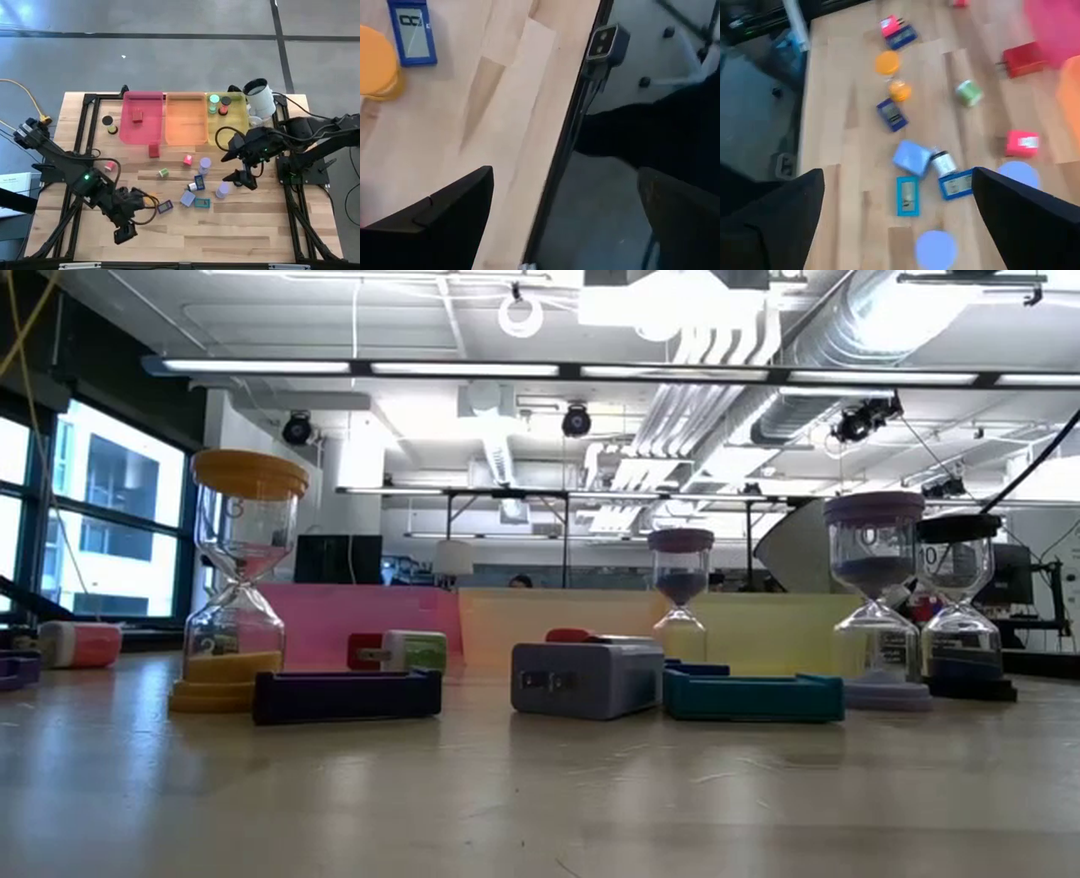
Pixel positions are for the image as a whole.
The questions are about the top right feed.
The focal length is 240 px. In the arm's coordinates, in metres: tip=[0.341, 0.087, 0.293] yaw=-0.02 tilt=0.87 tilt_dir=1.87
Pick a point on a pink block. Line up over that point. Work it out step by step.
Pink block: pixel (1022, 142)
Going straight down, the gripper lands at: (956, 229)
Offset right in the image ≈ 0.110 m
Offset up in the image ≈ 0.112 m
Image right, in the arm's axes = (cos(yaw), sin(yaw)) = (cos(-0.02), sin(-0.02)) = (1.000, -0.020)
Image up, in the arm's axes = (-sin(yaw), cos(yaw)) = (0.020, 1.000)
Move = offset right · image right + offset up · image up = 0.110 · (1.000, -0.020) + 0.112 · (0.020, 1.000) = (0.112, 0.110) m
Target = tip + move = (0.341, 0.087) + (0.112, 0.110) = (0.453, 0.197) m
Length of the move = √(0.112² + 0.110²) = 0.157 m
Lined up already (within 0.02 m)? 0.157 ≥ 0.02, so no
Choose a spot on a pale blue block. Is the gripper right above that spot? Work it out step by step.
Pale blue block: pixel (912, 157)
Going straight down, the gripper lands at: (956, 229)
Offset right in the image ≈ -0.053 m
Offset up in the image ≈ 0.110 m
Image right, in the arm's axes = (cos(yaw), sin(yaw)) = (cos(-0.02), sin(-0.02)) = (1.000, -0.020)
Image up, in the arm's axes = (-sin(yaw), cos(yaw)) = (0.020, 1.000)
Move = offset right · image right + offset up · image up = -0.053 · (1.000, -0.020) + 0.110 · (0.020, 1.000) = (-0.051, 0.111) m
Target = tip + move = (0.341, 0.087) + (-0.051, 0.111) = (0.290, 0.198) m
Length of the move = √((-0.051)² + 0.111²) = 0.122 m
Lined up (within 0.02 m)? 0.122 ≥ 0.02, so no
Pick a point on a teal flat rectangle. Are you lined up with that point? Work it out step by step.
Teal flat rectangle: pixel (907, 196)
Going straight down, the gripper lands at: (956, 229)
Offset right in the image ≈ -0.069 m
Offset up in the image ≈ 0.051 m
Image right, in the arm's axes = (cos(yaw), sin(yaw)) = (cos(-0.02), sin(-0.02)) = (1.000, -0.020)
Image up, in the arm's axes = (-sin(yaw), cos(yaw)) = (0.020, 1.000)
Move = offset right · image right + offset up · image up = -0.069 · (1.000, -0.020) + 0.051 · (0.020, 1.000) = (-0.068, 0.052) m
Target = tip + move = (0.341, 0.087) + (-0.068, 0.052) = (0.273, 0.139) m
Length of the move = √((-0.068)² + 0.052²) = 0.086 m
Lined up (within 0.02 m)? 0.086 ≥ 0.02, so no
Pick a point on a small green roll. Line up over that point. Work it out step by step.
Small green roll: pixel (967, 92)
Going straight down, the gripper lands at: (956, 229)
Offset right in the image ≈ 0.049 m
Offset up in the image ≈ 0.213 m
Image right, in the arm's axes = (cos(yaw), sin(yaw)) = (cos(-0.02), sin(-0.02)) = (1.000, -0.020)
Image up, in the arm's axes = (-sin(yaw), cos(yaw)) = (0.020, 1.000)
Move = offset right · image right + offset up · image up = 0.049 · (1.000, -0.020) + 0.213 · (0.020, 1.000) = (0.053, 0.212) m
Target = tip + move = (0.341, 0.087) + (0.053, 0.212) = (0.394, 0.299) m
Length of the move = √(0.053² + 0.212²) = 0.219 m
Lined up already (within 0.02 m)? 0.219 ≥ 0.02, so no
